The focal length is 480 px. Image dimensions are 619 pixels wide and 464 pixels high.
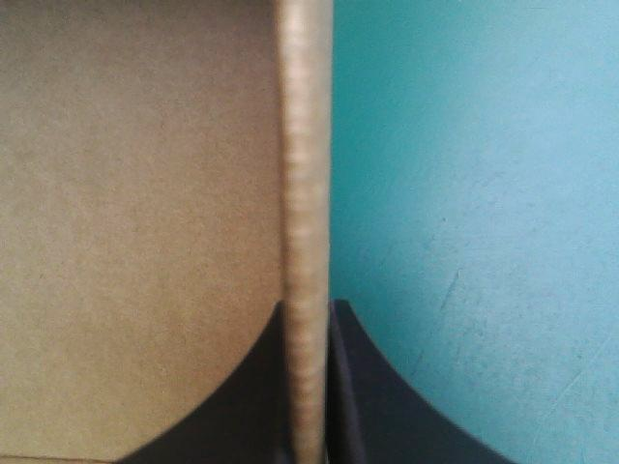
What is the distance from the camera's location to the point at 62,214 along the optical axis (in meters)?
0.194

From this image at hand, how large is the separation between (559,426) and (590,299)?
0.248 ft

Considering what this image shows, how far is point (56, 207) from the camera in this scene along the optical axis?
194 mm

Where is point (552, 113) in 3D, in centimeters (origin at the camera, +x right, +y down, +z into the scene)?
(16.8, -6.6, 33.2)

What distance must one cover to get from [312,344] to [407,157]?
0.279 m

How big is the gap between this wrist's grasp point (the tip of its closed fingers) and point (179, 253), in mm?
88

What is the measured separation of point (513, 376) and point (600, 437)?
0.170 ft

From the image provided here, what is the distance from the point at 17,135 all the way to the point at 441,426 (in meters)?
0.188

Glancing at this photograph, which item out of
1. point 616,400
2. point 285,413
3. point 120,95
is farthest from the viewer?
point 616,400

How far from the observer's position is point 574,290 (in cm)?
29.2

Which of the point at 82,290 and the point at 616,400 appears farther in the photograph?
the point at 616,400

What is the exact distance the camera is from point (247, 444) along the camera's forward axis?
6.3 centimetres

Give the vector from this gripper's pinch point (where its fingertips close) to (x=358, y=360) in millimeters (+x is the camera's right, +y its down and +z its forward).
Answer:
(8, -4, -33)

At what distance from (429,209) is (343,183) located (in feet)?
0.220

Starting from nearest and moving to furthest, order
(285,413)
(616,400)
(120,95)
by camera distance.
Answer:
(285,413)
(120,95)
(616,400)

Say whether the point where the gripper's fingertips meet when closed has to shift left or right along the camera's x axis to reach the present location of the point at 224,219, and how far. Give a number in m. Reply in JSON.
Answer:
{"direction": "left", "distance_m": 0.034}

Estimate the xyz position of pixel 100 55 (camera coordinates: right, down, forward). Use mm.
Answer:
(-77, -57, 179)

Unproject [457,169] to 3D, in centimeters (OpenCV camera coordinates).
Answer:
(10.6, -2.8, 33.9)

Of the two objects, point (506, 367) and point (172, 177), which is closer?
point (172, 177)

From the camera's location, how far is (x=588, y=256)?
0.970ft

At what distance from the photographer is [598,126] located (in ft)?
1.051

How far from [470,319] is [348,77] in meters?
0.211

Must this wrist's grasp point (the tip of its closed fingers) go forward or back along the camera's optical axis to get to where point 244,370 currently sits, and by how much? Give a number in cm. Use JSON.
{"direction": "back", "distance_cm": 3.7}

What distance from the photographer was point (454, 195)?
33.3cm

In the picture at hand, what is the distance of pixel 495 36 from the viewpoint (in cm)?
36.6

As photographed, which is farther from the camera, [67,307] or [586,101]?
[586,101]

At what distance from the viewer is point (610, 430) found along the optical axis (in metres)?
0.263
